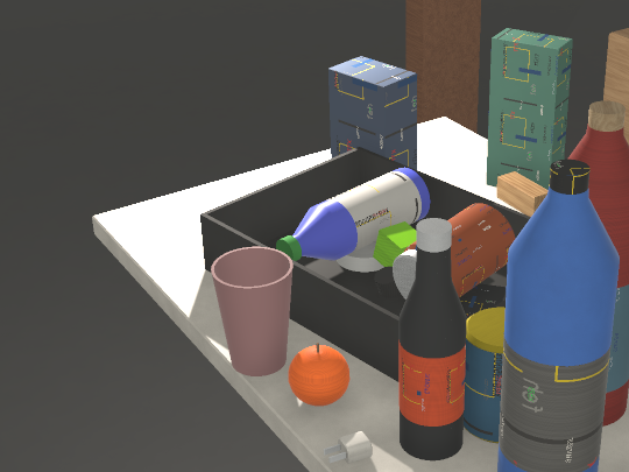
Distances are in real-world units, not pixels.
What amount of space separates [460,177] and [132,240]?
455 millimetres

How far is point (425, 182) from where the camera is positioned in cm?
144.2

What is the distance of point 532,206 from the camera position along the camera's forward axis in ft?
4.854

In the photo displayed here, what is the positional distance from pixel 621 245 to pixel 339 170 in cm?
54.2

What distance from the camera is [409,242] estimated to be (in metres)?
1.338

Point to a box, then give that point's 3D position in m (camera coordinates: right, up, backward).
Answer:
(528,104), at (0.271, 0.167, -1.489)

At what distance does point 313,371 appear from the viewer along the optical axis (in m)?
1.133

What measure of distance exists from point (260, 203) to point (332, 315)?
23.9 cm

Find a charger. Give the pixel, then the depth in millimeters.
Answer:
[351,448], 1078 millimeters

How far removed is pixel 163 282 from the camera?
1.386m

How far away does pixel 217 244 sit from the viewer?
1.368 m

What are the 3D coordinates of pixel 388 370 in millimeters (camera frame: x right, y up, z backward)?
(76, -137, -1200)

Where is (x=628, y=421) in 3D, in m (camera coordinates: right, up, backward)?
(0.301, -0.178, -1.126)

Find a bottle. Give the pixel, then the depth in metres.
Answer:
[432,351], 1.027 metres

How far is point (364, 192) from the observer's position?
1.373m

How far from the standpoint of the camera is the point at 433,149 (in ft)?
5.522

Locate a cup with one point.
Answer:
[254,307]
